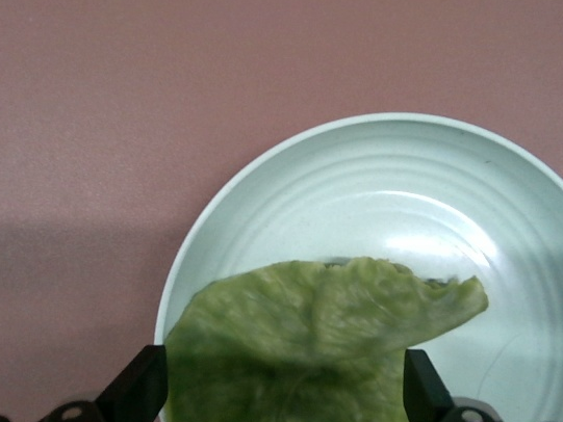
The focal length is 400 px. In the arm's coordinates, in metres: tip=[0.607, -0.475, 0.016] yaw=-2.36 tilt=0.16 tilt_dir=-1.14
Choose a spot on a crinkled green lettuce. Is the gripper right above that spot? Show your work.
Crinkled green lettuce: at (285, 350)
Spot straight below the gripper: (286, 360)
Error right in the picture ≈ 0.000 m
Error up in the picture ≈ 0.004 m
Picture right, in the arm's axes = (cos(yaw), sin(yaw)) = (cos(-2.36), sin(-2.36)) = (-0.710, -0.704)
Picture up, in the arm's axes = (-sin(yaw), cos(yaw)) = (0.704, -0.710)
Move = error right * picture right + error up * picture up = 0.000 * (-0.710, -0.704) + 0.004 * (0.704, -0.710) = (0.003, -0.003) m
Target = tip + move = (0.607, -0.475) + (0.003, -0.003) = (0.610, -0.478) m
Distance to move = sqrt(0.003^2 + (-0.003)^2) = 0.004 m
Lined up (within 0.02 m)? 0.004 < 0.02, so yes
